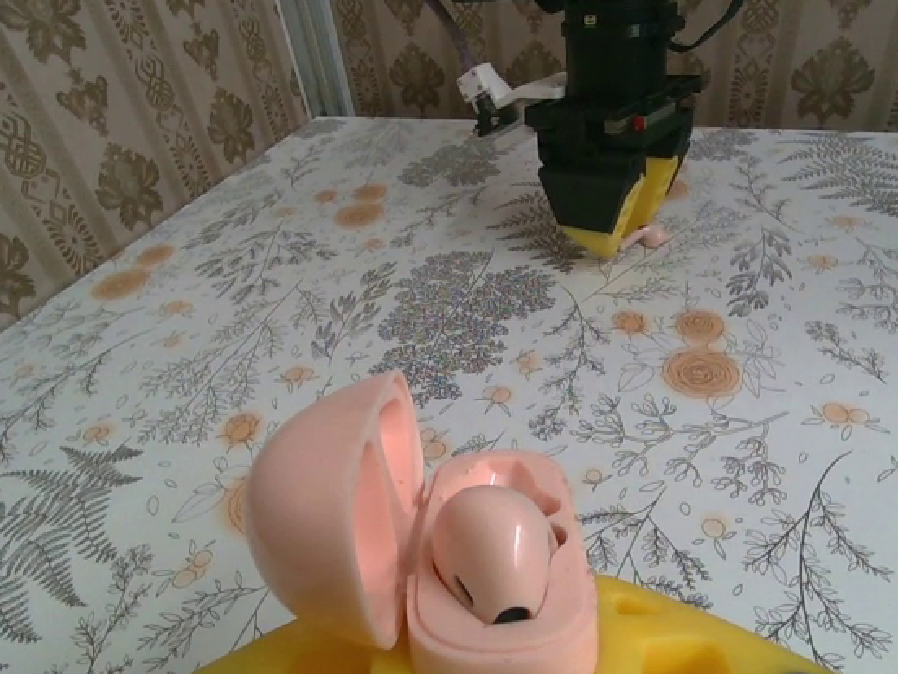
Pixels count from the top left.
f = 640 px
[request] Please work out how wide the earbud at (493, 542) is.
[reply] 13 mm
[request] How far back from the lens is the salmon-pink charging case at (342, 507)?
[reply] 59 mm
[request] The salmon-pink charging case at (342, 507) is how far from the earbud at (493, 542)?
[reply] 16 mm
